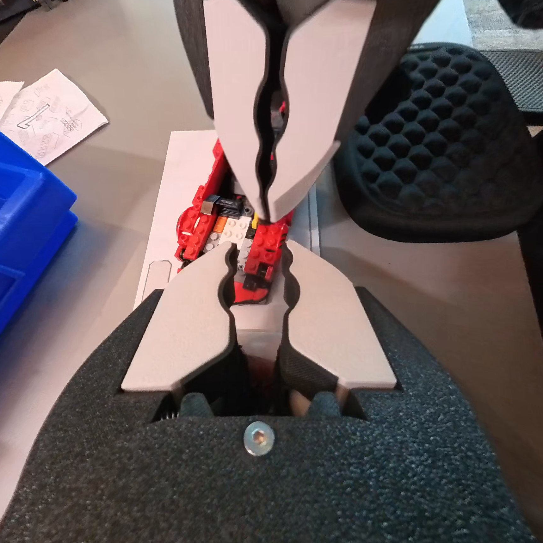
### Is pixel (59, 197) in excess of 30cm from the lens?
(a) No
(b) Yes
(a)

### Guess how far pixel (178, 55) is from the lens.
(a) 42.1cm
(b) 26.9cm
(b)

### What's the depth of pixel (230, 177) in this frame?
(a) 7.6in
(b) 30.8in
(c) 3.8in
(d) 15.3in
(a)

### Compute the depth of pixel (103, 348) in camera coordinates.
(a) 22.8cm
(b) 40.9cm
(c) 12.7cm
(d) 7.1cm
(d)

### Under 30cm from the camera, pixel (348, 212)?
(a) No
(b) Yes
(b)

